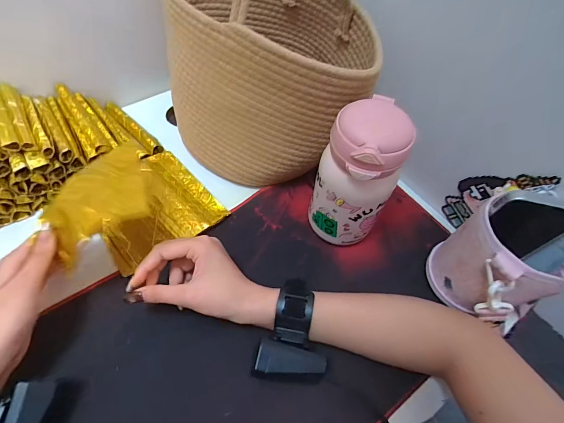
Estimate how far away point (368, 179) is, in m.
0.33
